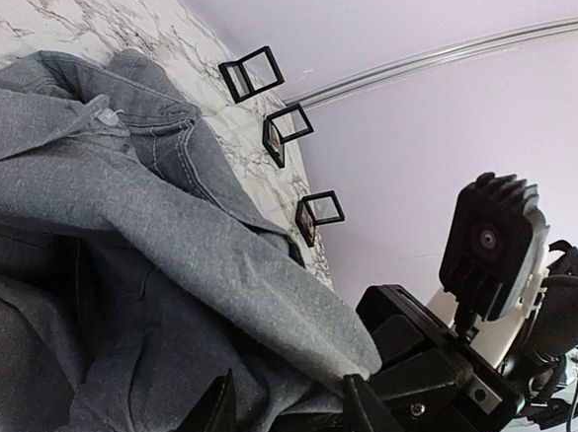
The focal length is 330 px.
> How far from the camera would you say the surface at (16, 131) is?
~9.7 cm
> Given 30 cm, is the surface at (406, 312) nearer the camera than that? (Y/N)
Y
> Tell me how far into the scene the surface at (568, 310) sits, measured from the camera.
~13.6 cm
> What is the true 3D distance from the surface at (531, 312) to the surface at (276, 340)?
~11.7 cm
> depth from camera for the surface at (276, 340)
~9.4 cm
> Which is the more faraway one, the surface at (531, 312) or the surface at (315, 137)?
the surface at (315, 137)
